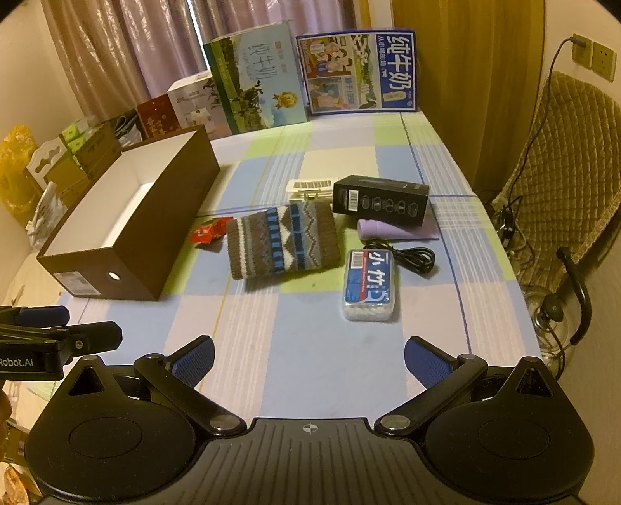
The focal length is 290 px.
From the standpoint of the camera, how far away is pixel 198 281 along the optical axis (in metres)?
0.40

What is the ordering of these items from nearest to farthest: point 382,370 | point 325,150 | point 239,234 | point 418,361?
point 418,361, point 382,370, point 239,234, point 325,150

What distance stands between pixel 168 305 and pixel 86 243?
28.7 cm

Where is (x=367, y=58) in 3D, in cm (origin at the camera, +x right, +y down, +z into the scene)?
(13.6, -49.9, 54.7)

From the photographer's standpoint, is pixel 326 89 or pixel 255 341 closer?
pixel 255 341

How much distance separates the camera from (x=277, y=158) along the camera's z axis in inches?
22.88

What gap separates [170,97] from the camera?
595mm

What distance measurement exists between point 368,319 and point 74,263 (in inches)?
16.80

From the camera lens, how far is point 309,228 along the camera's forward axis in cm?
37.2

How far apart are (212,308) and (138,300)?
14.0 cm

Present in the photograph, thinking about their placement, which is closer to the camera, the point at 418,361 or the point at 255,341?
the point at 418,361

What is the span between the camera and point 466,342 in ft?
0.92

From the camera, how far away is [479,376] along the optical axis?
0.07m

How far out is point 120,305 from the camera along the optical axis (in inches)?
15.53

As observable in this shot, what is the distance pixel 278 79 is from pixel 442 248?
53.4 cm

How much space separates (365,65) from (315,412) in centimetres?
70.9

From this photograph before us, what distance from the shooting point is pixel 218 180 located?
57.1cm

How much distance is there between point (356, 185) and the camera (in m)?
0.37

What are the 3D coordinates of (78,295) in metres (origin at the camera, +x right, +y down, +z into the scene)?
(-0.434, 0.048, 0.417)

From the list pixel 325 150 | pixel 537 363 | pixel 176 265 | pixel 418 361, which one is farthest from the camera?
pixel 325 150

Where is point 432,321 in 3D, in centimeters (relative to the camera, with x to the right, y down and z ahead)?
(13.8, 5.9, 30.5)

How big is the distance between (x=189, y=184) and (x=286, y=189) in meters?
0.18
